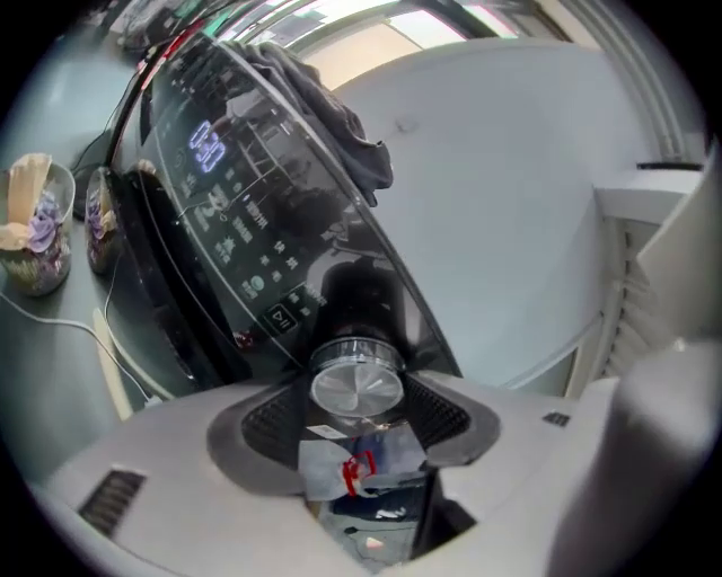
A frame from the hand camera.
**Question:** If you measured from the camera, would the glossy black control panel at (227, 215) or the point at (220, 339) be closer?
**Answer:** the glossy black control panel at (227, 215)

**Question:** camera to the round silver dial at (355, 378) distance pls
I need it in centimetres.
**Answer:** about 8.8 centimetres

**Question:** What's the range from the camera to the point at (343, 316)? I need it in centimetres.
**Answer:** about 9.5 centimetres

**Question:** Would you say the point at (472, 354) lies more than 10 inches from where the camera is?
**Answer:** yes

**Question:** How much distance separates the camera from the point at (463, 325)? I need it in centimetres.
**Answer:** about 89.0 centimetres

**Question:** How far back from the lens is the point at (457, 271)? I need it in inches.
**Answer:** about 31.4 inches

